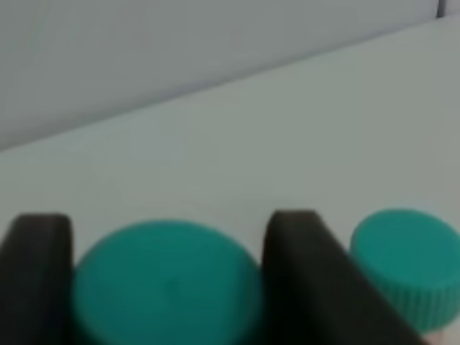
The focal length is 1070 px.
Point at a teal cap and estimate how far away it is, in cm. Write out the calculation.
Pixel: (168, 298)
Endpoints: (75, 332), (259, 332)
Apparent size = 259 - 75 = 184 px
True size ≈ 1.8 cm
Depth = focal length · true size / apparent size = 1070 · 1.8 / 184 = 10.5 cm
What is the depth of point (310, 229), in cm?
11.6
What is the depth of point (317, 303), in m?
0.098
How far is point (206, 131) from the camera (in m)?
0.408
